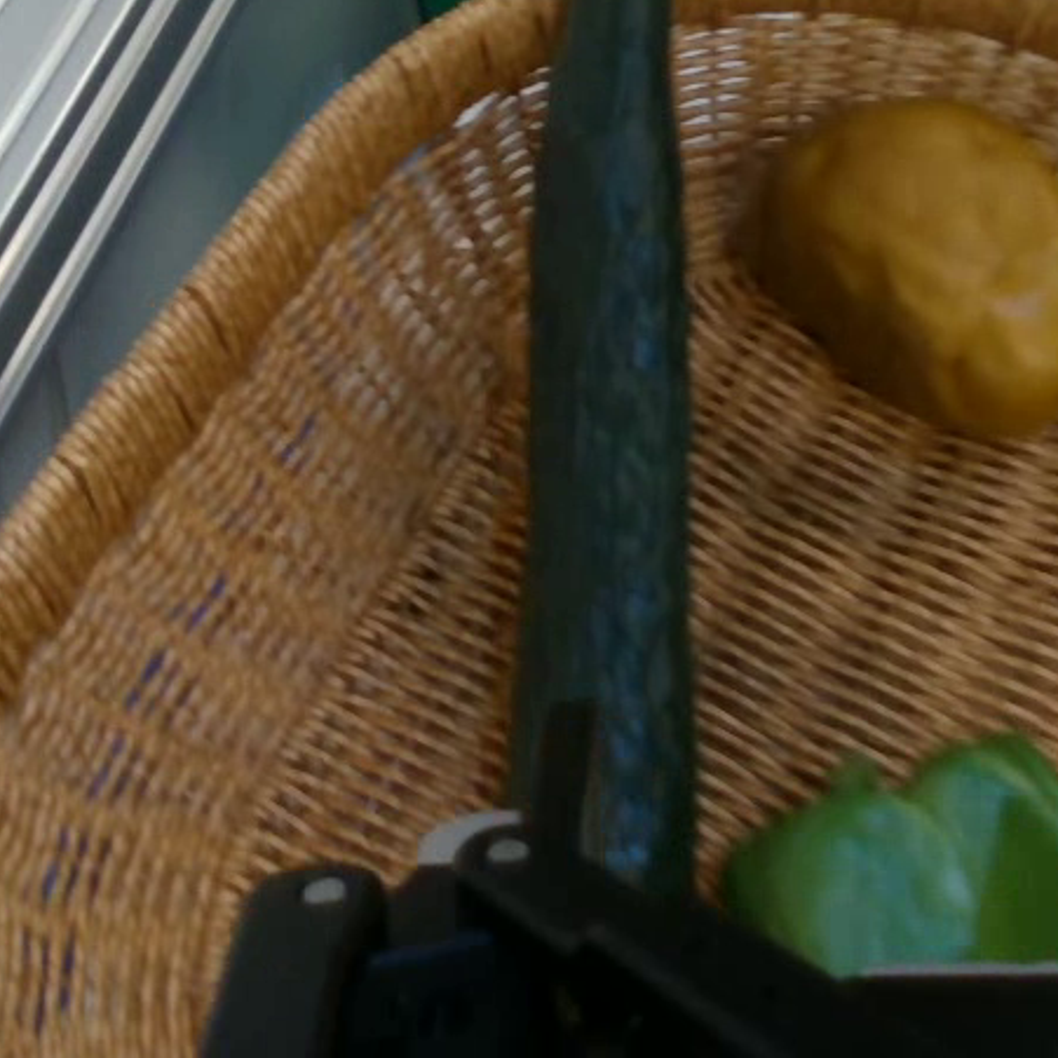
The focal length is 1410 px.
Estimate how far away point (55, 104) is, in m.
0.46
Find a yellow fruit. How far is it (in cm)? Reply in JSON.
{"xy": [927, 242], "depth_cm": 30.7}
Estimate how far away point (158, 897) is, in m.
0.30
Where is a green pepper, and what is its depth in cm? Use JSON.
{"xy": [974, 864], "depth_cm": 24.2}
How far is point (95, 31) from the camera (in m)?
0.47
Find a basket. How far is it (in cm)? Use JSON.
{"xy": [216, 665], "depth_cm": 31.5}
